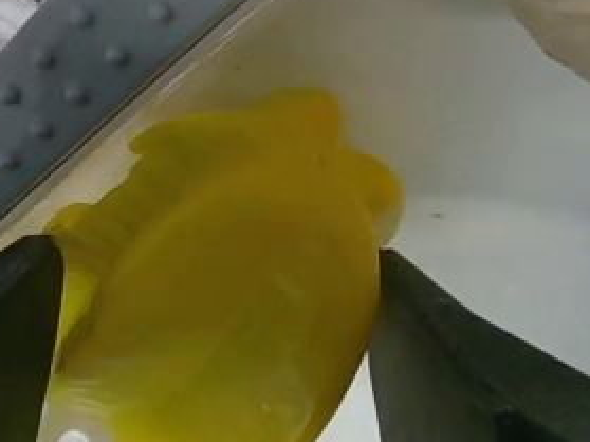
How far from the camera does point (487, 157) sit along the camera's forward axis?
0.154 metres

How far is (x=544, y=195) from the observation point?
154mm

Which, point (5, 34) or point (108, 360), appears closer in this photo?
point (108, 360)

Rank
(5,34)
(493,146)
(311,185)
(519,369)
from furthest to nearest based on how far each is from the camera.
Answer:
(5,34), (493,146), (311,185), (519,369)

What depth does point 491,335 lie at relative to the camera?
0.103m

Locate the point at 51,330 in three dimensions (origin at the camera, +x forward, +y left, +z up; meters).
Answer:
(0.138, 0.041, -0.018)

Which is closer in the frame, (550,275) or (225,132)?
(225,132)

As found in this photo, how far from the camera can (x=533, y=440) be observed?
0.069m

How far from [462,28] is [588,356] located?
0.239 ft

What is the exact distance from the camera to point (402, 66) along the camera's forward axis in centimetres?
15.0

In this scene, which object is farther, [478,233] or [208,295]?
[478,233]

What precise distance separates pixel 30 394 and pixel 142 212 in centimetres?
3.3

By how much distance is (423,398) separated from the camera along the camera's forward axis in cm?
10.3

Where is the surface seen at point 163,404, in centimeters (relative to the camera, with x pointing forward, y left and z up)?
(13.5, 2.1, -3.0)

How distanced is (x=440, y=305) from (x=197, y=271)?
3.8 centimetres

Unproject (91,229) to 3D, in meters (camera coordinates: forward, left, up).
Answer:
(0.134, 0.033, -0.001)

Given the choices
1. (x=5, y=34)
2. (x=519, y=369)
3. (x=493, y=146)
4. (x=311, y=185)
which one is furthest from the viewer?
(x=5, y=34)

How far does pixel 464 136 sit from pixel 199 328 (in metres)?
0.061

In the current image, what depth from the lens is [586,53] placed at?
9.9 centimetres

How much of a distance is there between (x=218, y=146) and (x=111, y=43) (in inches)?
2.16

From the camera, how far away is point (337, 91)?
0.157 m

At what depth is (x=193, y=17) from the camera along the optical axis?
7.1 cm

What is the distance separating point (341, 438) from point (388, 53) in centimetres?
10.2
